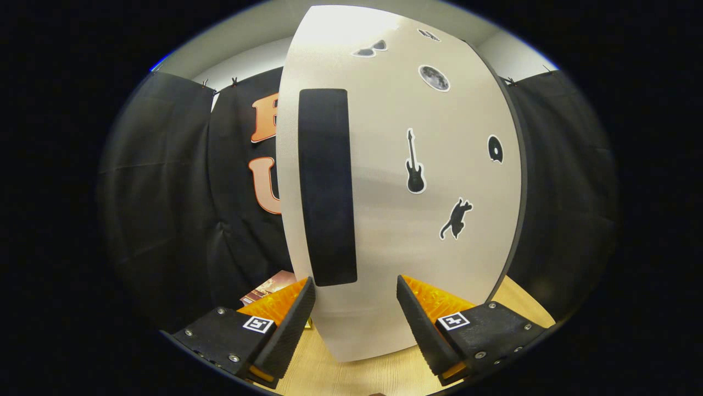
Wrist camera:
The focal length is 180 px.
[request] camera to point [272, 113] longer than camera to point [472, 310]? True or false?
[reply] true
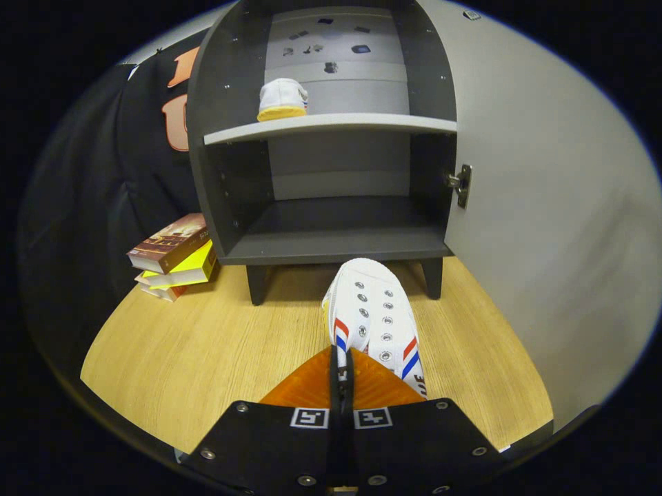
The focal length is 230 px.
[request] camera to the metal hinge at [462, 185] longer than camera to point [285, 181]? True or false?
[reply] false
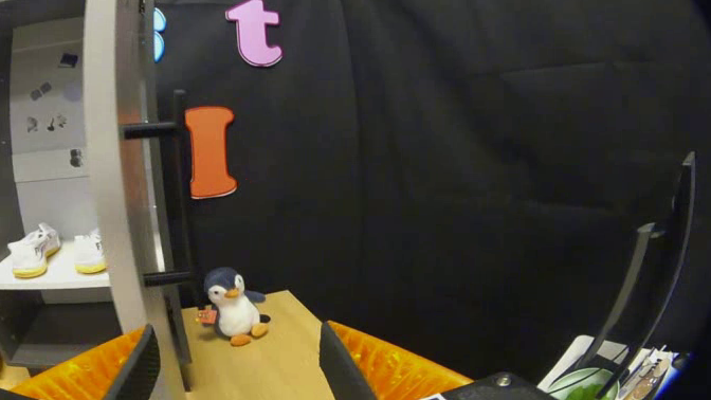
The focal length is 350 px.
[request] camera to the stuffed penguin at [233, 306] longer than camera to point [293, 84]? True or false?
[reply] false
